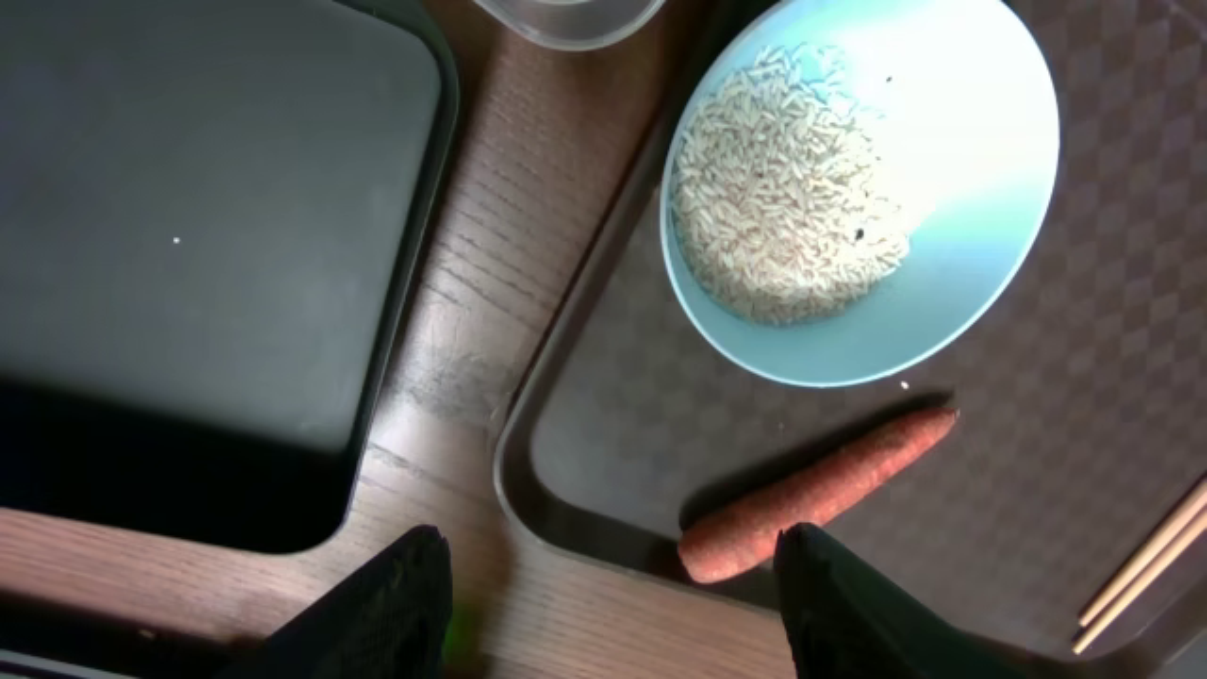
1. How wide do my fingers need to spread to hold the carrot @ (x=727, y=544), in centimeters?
2.2 centimeters.
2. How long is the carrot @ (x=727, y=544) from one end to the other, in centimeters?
12.8 centimeters.
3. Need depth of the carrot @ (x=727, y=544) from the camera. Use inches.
10.0 inches.
